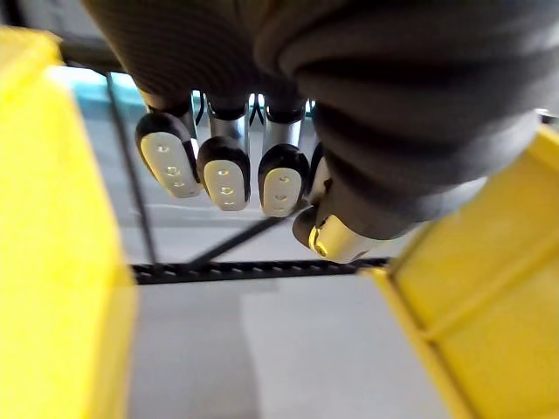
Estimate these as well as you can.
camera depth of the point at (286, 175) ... 4.5 in
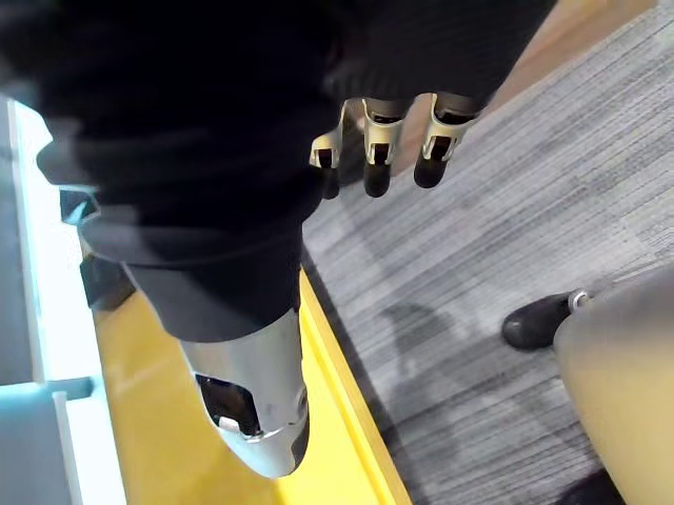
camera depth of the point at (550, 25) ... 20.0 in
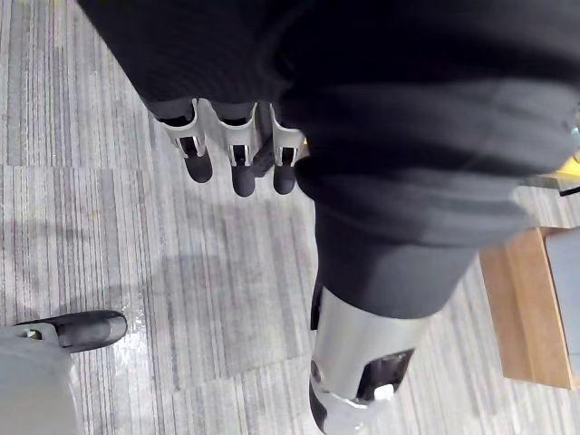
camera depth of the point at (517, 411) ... 40.4 in
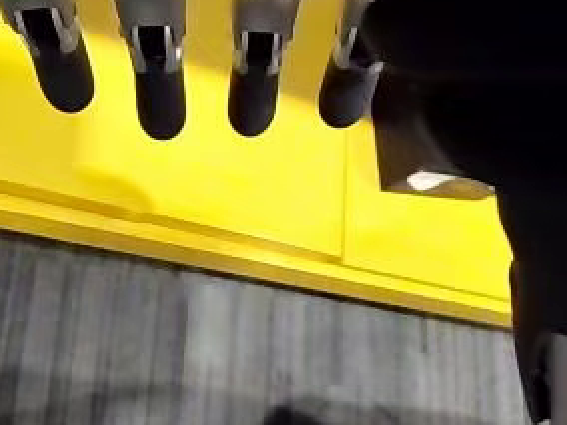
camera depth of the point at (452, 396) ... 28.1 in
